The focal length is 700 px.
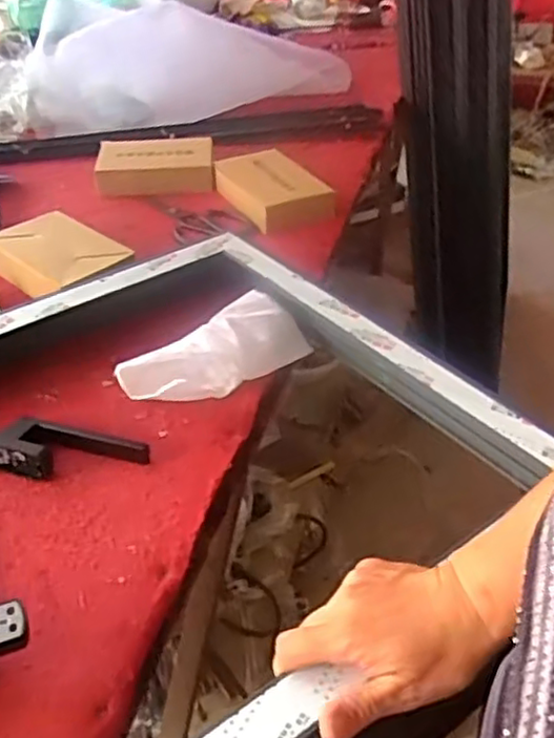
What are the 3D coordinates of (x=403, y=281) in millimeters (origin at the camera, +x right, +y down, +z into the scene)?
(389, -276, 2255)

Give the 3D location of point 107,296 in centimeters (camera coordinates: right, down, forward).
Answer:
(-18.9, -8.1, 76.6)

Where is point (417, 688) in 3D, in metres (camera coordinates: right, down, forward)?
(0.078, 0.181, 0.417)

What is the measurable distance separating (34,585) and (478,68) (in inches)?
57.98

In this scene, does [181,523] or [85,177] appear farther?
[85,177]

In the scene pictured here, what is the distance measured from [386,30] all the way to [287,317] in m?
1.43

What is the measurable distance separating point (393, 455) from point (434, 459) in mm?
98

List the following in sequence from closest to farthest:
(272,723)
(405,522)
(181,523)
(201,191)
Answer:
(272,723)
(181,523)
(201,191)
(405,522)

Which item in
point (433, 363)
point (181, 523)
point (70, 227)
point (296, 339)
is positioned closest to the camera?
point (181, 523)

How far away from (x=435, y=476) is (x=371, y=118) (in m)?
0.85

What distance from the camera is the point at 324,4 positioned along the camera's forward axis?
2.12 m

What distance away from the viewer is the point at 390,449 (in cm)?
177.3

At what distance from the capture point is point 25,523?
592 mm

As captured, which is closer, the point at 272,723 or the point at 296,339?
the point at 272,723

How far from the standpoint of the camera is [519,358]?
243.6 cm

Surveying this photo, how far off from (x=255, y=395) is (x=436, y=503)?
1.10 m

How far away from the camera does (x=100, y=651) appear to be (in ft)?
1.67

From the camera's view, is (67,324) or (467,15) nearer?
(67,324)

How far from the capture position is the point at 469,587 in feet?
1.43

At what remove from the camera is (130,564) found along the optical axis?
56.7cm

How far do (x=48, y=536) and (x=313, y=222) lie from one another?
604 millimetres

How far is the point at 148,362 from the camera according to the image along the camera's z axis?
2.358 ft

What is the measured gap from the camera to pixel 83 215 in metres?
1.10
